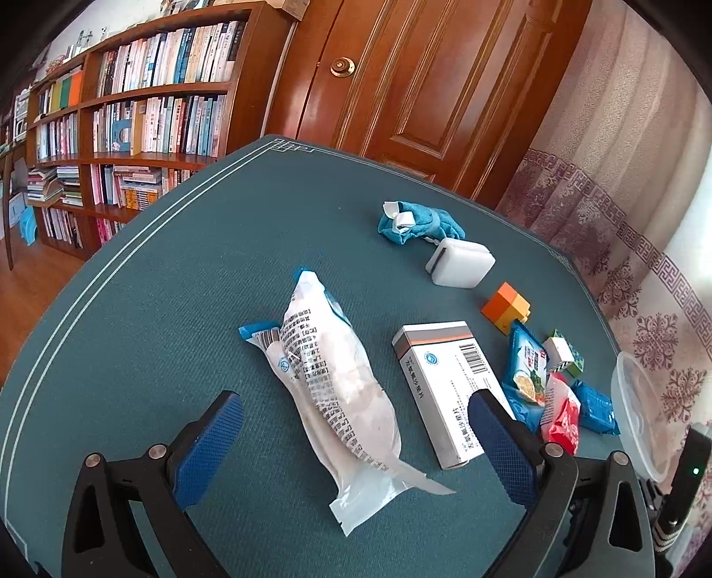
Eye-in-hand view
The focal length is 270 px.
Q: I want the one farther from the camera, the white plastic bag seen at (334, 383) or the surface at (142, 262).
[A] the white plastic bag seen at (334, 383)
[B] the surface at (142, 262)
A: [B]
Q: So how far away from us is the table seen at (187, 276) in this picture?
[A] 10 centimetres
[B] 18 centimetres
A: [B]
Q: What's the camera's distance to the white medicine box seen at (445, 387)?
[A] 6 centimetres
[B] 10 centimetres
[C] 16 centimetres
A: [C]
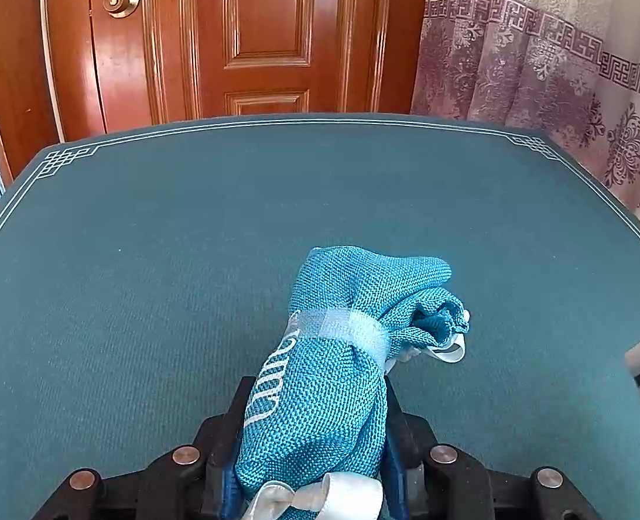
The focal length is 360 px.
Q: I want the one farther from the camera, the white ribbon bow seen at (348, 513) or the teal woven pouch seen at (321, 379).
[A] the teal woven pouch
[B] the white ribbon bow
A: [A]
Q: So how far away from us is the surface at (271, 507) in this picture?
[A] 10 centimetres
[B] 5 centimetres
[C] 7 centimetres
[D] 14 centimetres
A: [C]
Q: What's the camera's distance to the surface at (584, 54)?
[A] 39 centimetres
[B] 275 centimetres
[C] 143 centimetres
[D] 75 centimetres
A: [A]
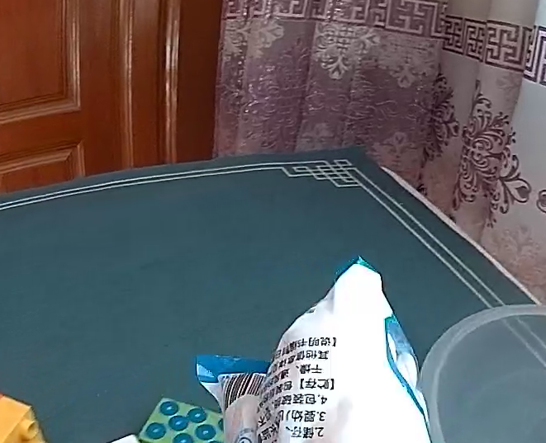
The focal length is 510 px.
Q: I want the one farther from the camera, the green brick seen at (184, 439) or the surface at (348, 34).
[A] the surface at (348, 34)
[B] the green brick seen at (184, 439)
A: [A]
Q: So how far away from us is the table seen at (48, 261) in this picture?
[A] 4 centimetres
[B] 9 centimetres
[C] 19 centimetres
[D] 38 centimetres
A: [D]
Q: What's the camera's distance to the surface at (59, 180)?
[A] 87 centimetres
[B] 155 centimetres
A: [A]
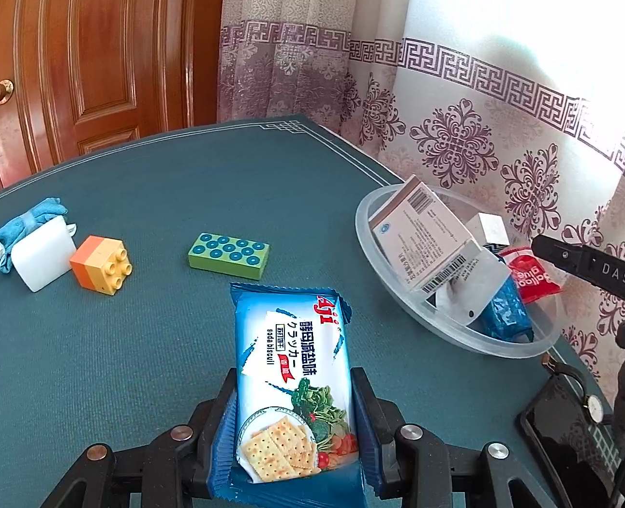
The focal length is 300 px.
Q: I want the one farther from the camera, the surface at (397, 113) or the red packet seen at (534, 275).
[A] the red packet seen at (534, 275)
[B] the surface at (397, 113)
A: [B]
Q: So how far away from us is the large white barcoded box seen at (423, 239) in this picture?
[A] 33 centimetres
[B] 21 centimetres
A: [B]
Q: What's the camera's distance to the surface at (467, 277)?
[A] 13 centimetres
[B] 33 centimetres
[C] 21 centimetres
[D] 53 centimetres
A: [C]
